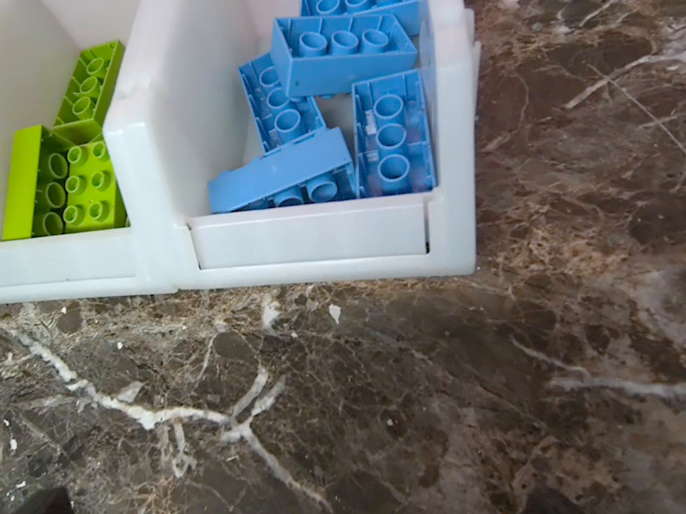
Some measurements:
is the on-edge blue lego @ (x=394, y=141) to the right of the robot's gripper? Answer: Yes
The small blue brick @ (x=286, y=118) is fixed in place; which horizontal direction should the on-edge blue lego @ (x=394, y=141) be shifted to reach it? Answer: Left
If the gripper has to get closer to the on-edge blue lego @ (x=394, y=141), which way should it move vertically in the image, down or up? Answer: Up
